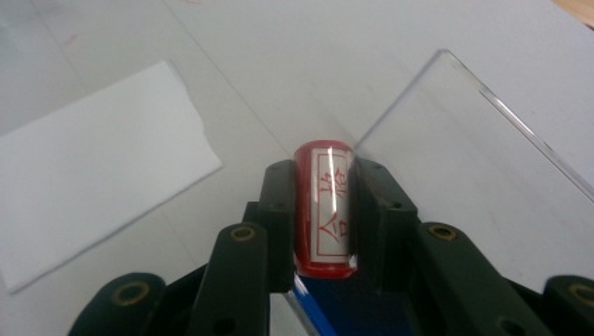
depth of the red stamp seen at (322, 210)
(Unit: centimetres) No need to be exact. Return JSON.
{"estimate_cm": 9}
I'm trying to figure out how much farther back point (300, 80) is than point (349, 168). Any idea? (Unit: centimetres) No need to be exact. Return JSON.
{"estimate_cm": 15}
Estimate the camera's range to point (495, 144). (Unit: centimetres) No need to be exact. Return JSON.
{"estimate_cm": 23}
Taking 5.3 cm as the threshold, is point (402, 212) beyond it from the camera? Return JSON.
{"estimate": true}
